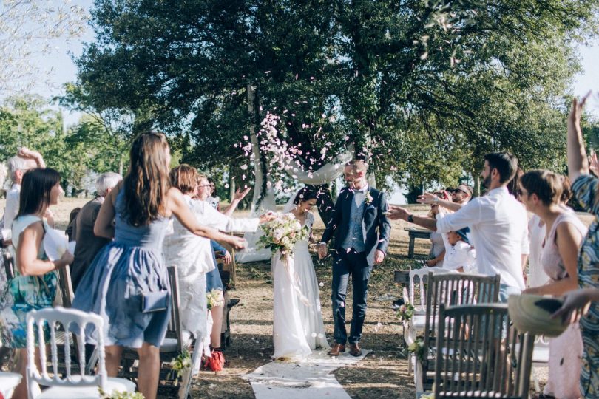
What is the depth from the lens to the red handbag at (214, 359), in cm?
589.1
